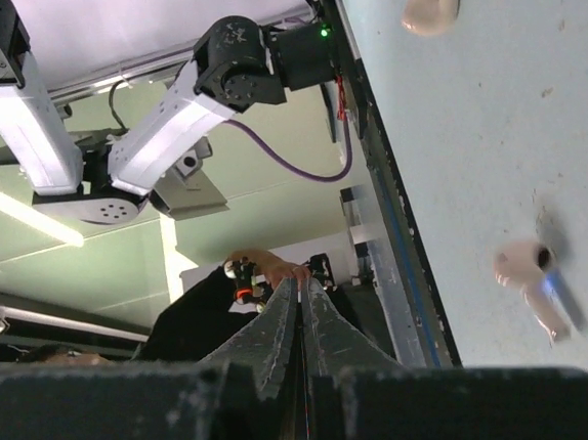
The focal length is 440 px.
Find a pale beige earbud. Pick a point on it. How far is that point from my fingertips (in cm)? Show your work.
Where the fingertips would meet: pixel (301, 281), depth: about 14.9 cm
Pale beige earbud: pixel (430, 11), depth: about 15.8 cm
Ahead = object depth - fingertip depth = 15.8 - 14.9 = 0.9 cm
Right of the fingertips: about 4.7 cm
Down from the fingertips: about -9.6 cm
Distance = sqrt(ahead^2 + right^2 + down^2) = sqrt(0.9^2 + 4.7^2 + (-9.6)^2) = 10.7 cm
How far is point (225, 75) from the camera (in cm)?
44.5
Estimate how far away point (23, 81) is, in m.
0.424
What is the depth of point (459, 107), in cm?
17.9
